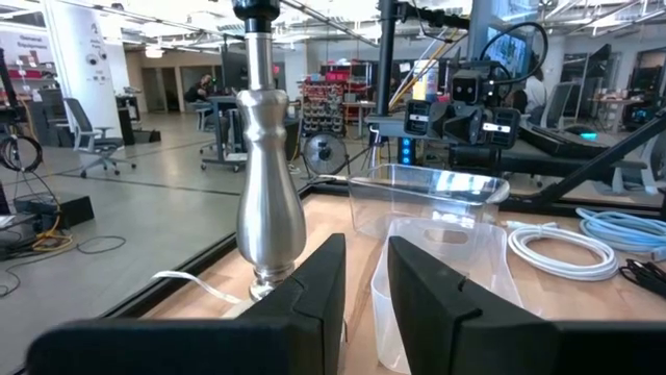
1. Please report the distance between the lens and the polished metal baluster stem at pixel 269,200. Measure in centimetres.
26.6
2. i need the depth for the point at 331,210
Measure in centimetres.
62.1
3. What is the distance between the camera and the point at 210,19? Measure in centimetres.
473.8
4. Next, the distance between the point at 612,273 and the point at 185,133. Measure in centimetres.
563.7
5. Is the distance from the camera to the point at 612,273 smaller than the distance from the camera to the point at 84,285?
yes
6. How far away does the point at 50,325 sit from the point where this was shot? Measure in centimetres.
161.9
